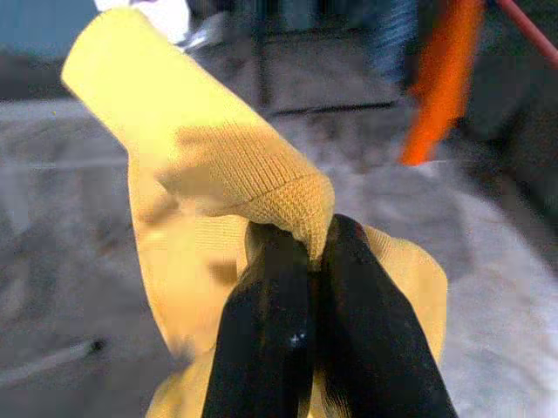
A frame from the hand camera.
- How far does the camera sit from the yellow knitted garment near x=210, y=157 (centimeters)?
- 7.7cm.
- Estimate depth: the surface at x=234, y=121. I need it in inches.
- 3.1in.
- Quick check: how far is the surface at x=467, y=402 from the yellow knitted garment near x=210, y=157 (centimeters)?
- 91.1cm.
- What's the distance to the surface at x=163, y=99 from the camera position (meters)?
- 0.084m.
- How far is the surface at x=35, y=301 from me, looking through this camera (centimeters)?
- 85.2cm.
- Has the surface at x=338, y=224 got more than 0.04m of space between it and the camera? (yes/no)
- Yes.
